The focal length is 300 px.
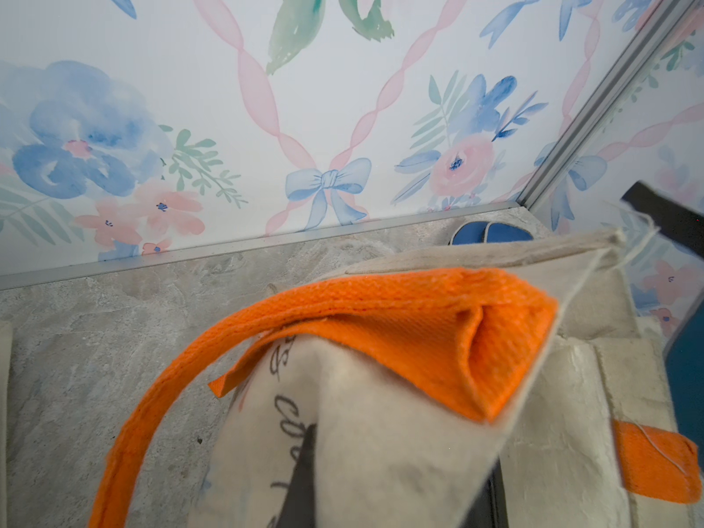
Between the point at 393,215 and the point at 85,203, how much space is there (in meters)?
0.466

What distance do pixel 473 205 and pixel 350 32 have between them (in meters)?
0.433

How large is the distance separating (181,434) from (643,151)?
79.1cm

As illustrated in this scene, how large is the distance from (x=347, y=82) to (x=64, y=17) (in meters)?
0.271

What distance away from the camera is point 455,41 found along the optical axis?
0.395 m

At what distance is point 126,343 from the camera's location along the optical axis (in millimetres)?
305

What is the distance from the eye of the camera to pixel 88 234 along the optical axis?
1.129 ft

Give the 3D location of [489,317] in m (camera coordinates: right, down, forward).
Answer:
(0.032, 0.012, 0.073)

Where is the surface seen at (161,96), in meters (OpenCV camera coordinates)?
(-0.196, -0.162, 0.289)

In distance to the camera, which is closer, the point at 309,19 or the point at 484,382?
the point at 484,382

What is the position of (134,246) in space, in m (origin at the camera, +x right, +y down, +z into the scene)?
(-0.302, -0.022, 0.383)

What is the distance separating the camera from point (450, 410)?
7.0 cm

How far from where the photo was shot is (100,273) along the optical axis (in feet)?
1.148

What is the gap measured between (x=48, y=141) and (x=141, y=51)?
0.128 meters

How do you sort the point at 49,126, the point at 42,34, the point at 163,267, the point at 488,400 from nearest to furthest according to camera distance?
the point at 488,400 → the point at 42,34 → the point at 49,126 → the point at 163,267

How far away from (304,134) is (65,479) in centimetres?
41.1

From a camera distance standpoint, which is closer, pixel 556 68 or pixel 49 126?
pixel 49 126

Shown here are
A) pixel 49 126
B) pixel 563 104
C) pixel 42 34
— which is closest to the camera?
pixel 42 34

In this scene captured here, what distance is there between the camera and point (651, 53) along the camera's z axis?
0.518m

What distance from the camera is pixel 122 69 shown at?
10.33 inches

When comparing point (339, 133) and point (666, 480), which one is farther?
point (339, 133)

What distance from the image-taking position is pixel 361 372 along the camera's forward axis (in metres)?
0.080

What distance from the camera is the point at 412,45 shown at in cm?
37.4
